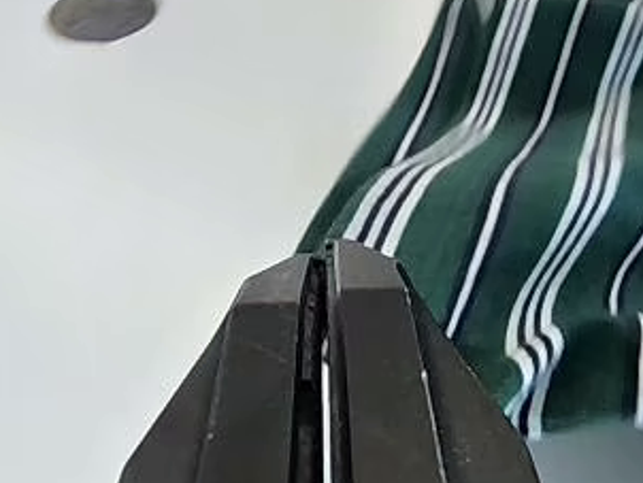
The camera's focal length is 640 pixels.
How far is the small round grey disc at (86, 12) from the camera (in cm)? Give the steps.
True span: about 6.4 cm
Edge pixels: (47, 12), (156, 12)
Span in pixels = 156 - 47 = 109 px
Depth = focal length * true span / span in pixels = 640 * 6.4 / 109 = 37.6 cm
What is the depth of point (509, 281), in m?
0.177
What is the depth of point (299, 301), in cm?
8.0
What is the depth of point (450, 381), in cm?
6.5
